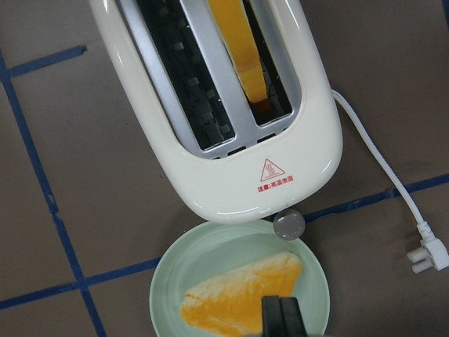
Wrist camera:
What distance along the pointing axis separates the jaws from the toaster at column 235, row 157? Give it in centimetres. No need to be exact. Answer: 9cm
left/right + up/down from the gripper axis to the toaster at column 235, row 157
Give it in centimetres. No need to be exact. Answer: left 2cm; up 7cm
